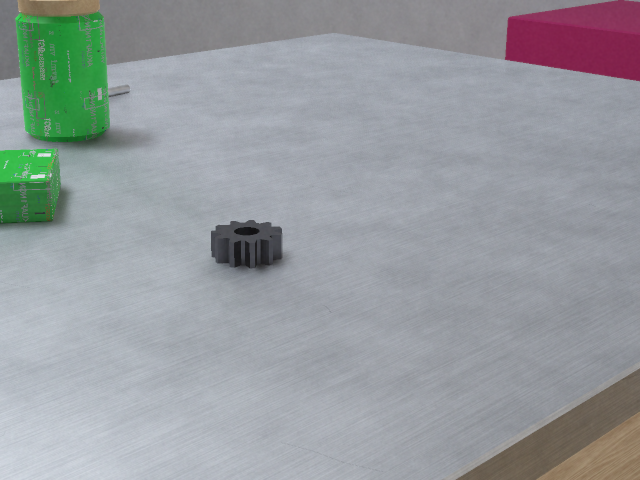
Input: Depth comparison between the surface at (x=406, y=300) and the jar at pixel (x=63, y=69): which is farther?
Output: the jar at pixel (x=63, y=69)
Input: How far away does the surface at (x=402, y=9) sit from the point where this was shot in millimetres? A rough figure will do.
Output: 3664 millimetres
Input: Quick one: depth of the gear at pixel (x=246, y=243) in millimetres? A rough figure will do.
Output: 642 millimetres
Input: please estimate depth for the surface at (x=49, y=40)
Report lengths in millimetres. A rough figure will do.
Output: 891 millimetres
